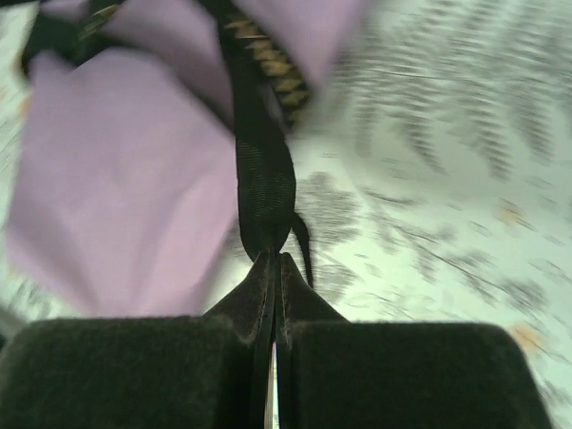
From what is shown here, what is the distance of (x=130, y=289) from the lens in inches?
9.93

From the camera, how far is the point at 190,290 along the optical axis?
24.3 cm

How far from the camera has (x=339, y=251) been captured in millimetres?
235

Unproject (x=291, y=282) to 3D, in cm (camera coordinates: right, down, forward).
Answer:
(0.1, 1.9, 10.7)

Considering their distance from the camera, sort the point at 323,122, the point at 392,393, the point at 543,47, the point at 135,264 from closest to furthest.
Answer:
the point at 392,393 < the point at 543,47 < the point at 323,122 < the point at 135,264

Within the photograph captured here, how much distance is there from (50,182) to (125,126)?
0.07 metres

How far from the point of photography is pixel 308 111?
0.23 metres

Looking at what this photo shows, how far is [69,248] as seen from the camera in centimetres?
26.3

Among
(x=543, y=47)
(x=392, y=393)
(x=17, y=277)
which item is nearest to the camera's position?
(x=392, y=393)

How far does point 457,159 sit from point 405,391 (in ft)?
0.64

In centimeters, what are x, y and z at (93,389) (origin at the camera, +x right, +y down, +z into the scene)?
(-1.6, 1.4, 3.0)

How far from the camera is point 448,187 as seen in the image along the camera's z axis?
8.08 inches

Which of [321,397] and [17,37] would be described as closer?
[321,397]

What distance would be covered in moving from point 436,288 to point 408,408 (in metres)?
0.20

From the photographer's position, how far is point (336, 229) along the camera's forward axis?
0.23 metres

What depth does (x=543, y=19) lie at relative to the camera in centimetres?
18.0

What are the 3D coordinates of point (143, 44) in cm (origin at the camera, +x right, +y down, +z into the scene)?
(-8.6, -10.3, 22.4)

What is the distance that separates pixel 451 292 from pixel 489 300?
0.02 m

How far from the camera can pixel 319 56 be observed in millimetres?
198

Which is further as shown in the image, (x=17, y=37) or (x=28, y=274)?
(x=17, y=37)

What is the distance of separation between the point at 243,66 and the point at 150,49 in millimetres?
69

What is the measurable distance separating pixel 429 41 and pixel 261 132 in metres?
0.11
